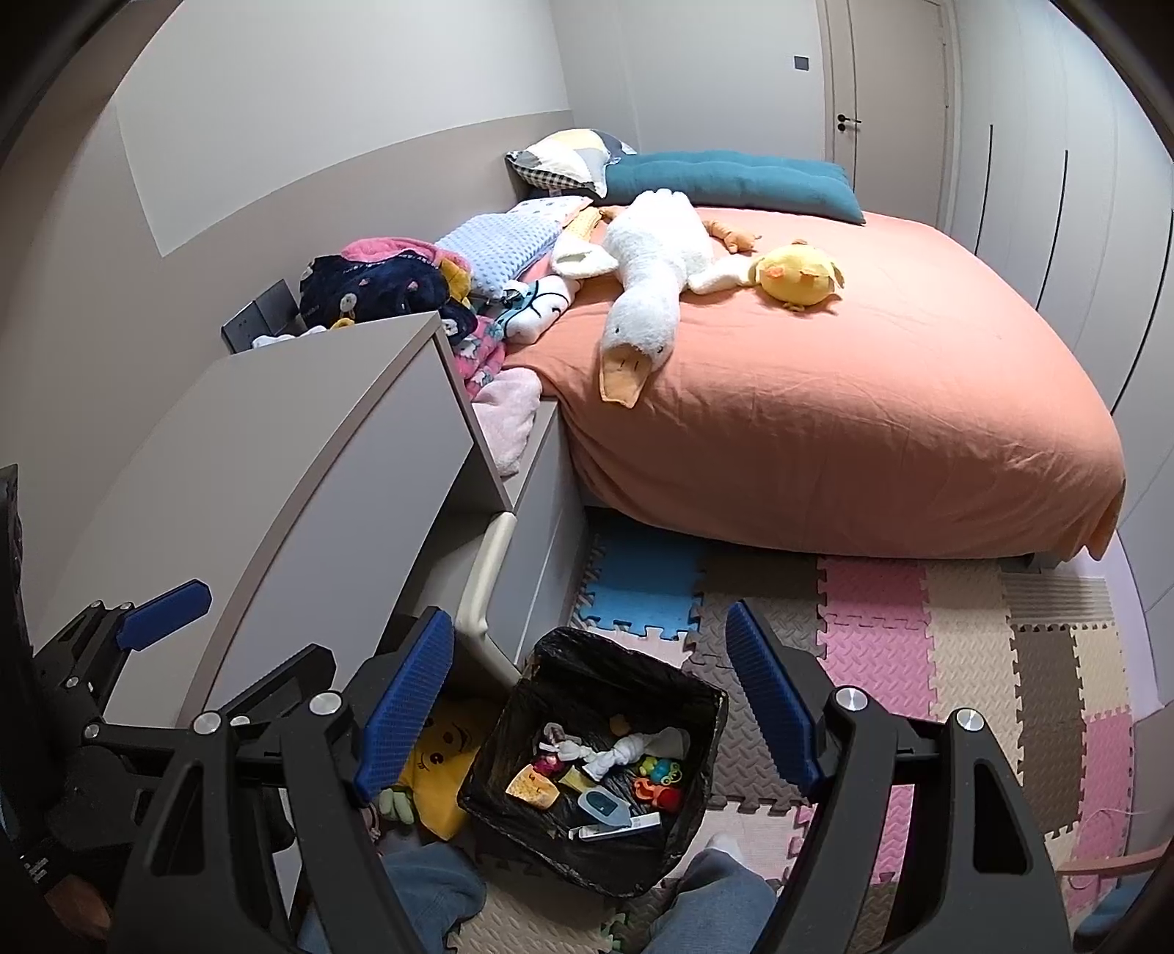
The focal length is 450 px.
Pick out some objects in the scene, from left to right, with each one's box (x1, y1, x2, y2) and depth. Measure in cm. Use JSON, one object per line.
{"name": "navy blue clothing", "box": [300, 250, 476, 346], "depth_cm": 63.2}
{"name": "patterned pillow", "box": [436, 213, 561, 301], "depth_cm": 91.2}
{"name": "black storage bin", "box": [458, 628, 728, 898], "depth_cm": 76.1}
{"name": "patterned pillow", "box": [506, 129, 635, 198], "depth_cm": 147.2}
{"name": "bed with orange sheet", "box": [507, 208, 1124, 558], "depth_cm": 67.2}
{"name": "white goose plush toy", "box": [552, 189, 713, 408], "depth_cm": 89.9}
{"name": "teal long pillow", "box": [606, 150, 864, 225], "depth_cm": 143.0}
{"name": "colorful toy", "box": [633, 778, 684, 814], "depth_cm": 67.2}
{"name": "colorful toy", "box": [648, 758, 682, 786], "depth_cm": 70.9}
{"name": "yellow chick plush toy", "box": [749, 240, 845, 311], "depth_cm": 84.5}

